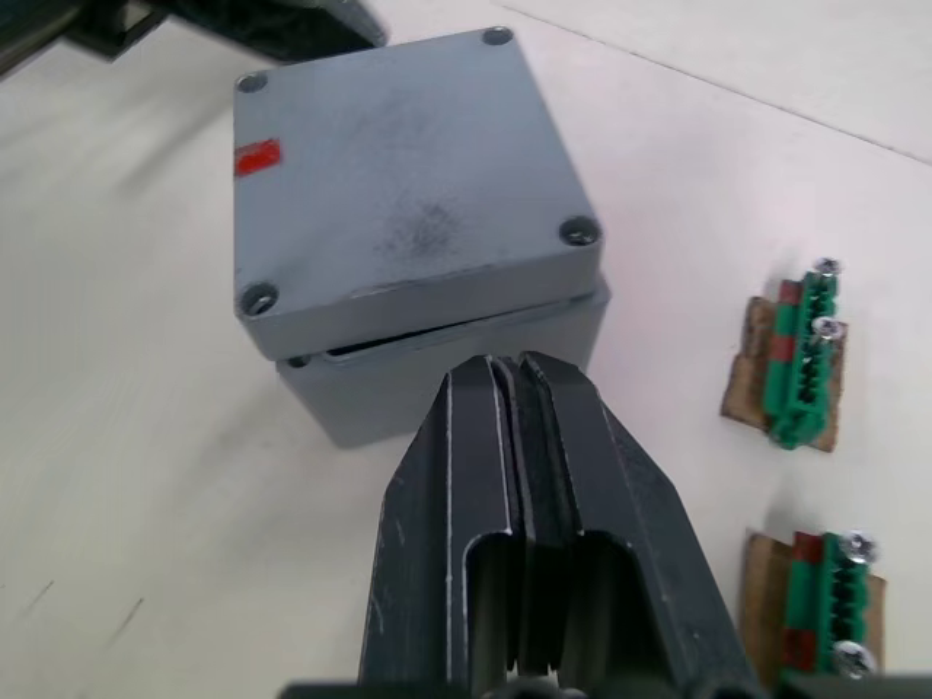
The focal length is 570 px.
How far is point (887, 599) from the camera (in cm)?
12.6
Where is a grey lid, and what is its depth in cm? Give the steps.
Location: (408, 190)
Edges: (236, 223), (566, 155)
Apparent size = √((566 - 236)² + (223 - 155)²) = 337 px
Actual size ≈ 6.7 cm
Distance from the camera = focal length · actual size / apparent size = 570 · 6.7 / 337 = 11.3 cm
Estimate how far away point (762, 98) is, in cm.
21.4
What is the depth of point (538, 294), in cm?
11.0
